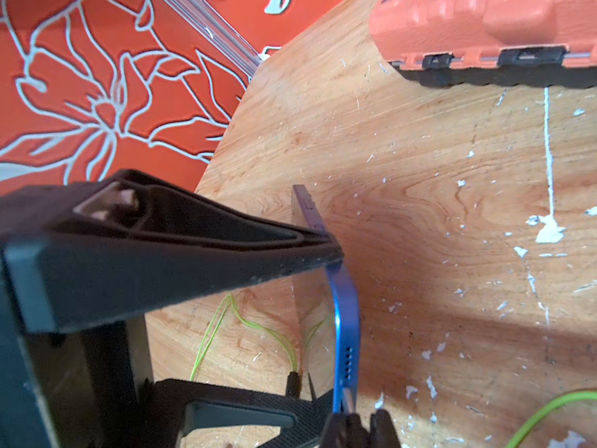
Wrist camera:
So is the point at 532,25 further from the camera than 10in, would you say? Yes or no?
no

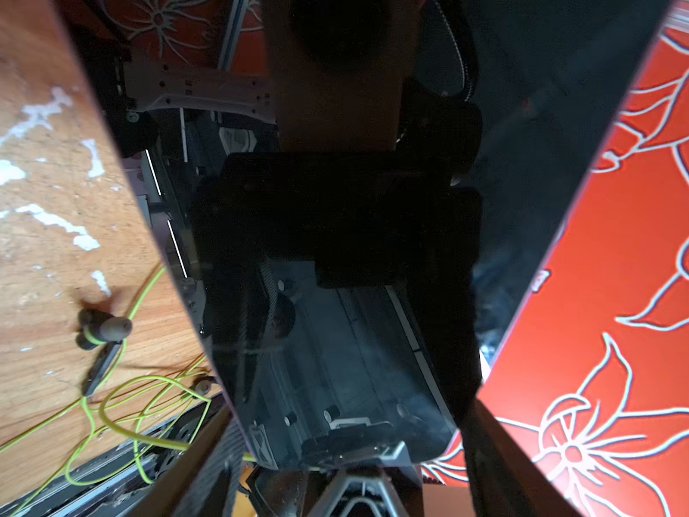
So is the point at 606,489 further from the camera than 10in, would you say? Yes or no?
yes

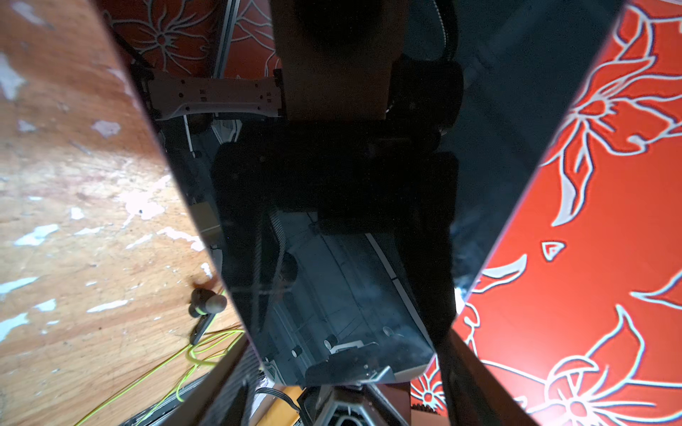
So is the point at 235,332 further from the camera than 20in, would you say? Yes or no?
no

